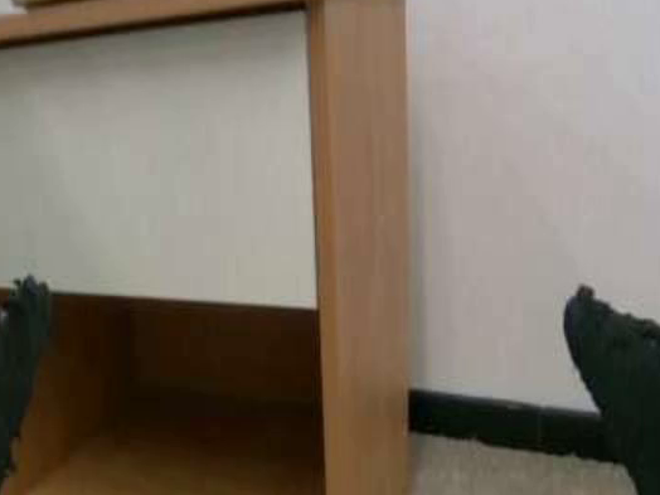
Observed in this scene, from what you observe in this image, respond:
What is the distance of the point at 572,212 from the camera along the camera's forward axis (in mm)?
710

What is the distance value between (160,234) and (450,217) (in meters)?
0.42

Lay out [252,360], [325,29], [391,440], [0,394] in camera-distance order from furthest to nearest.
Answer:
[252,360]
[391,440]
[325,29]
[0,394]

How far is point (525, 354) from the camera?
751 millimetres

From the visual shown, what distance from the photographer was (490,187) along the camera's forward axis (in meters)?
0.73

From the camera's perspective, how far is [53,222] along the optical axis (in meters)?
0.44

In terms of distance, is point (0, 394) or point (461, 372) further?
point (461, 372)

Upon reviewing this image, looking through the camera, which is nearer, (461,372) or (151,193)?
(151,193)

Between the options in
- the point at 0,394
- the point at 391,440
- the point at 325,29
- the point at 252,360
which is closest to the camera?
the point at 0,394

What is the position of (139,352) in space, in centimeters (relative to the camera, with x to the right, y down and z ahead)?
(-26.4, 10.8, 81.3)

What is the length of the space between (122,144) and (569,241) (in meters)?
0.51

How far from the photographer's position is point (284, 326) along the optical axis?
0.77m

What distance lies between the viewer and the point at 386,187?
0.56 meters

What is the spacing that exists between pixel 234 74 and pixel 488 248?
44.4 cm

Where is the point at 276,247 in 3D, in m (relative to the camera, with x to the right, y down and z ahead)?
(-0.036, 0.000, 0.397)

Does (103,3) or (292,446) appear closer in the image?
(103,3)

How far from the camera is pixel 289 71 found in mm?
370

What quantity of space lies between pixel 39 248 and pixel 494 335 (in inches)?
20.67

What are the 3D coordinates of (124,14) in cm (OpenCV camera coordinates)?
(-13.0, -10.9, 37.8)

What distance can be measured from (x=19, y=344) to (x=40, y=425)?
23.97 inches

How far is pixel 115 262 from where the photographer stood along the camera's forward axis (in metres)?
0.43

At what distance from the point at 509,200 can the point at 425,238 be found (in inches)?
3.89

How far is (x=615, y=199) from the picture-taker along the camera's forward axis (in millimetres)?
697
